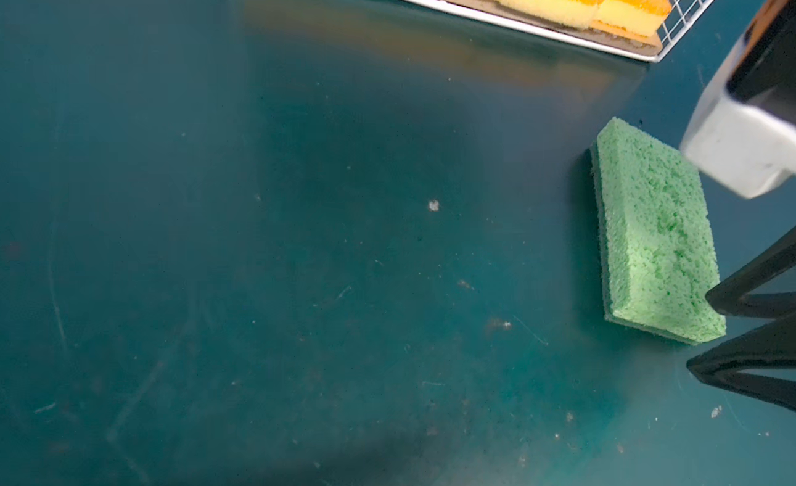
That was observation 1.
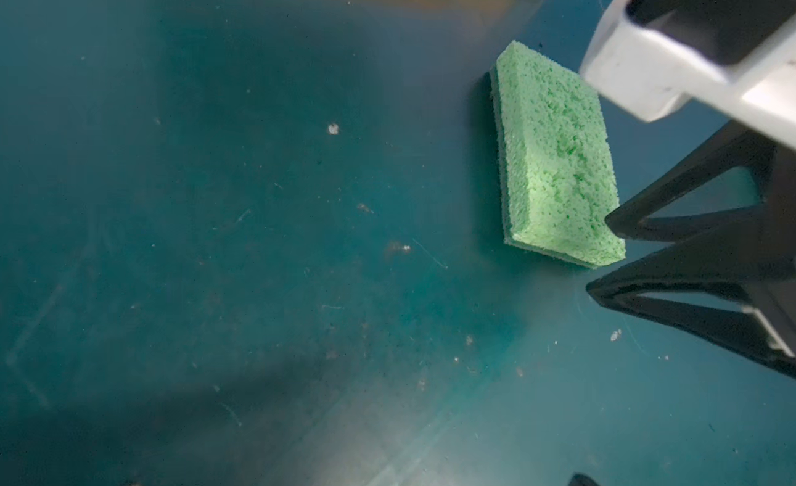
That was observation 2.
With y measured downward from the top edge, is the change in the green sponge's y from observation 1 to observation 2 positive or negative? negative
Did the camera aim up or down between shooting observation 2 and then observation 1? up
